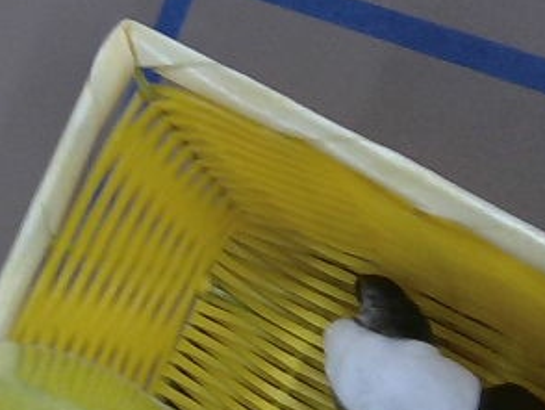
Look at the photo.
[INFO] which farther the surface at column 269, row 219 or the surface at column 34, row 392: The surface at column 269, row 219
[INFO] closest to lens, the surface at column 38, row 331 or the surface at column 332, row 60: The surface at column 38, row 331
[INFO] distance from the surface at column 34, row 392 to the surface at column 269, row 219: 173mm
[INFO] the surface at column 45, row 147 depth (from camera): 307mm
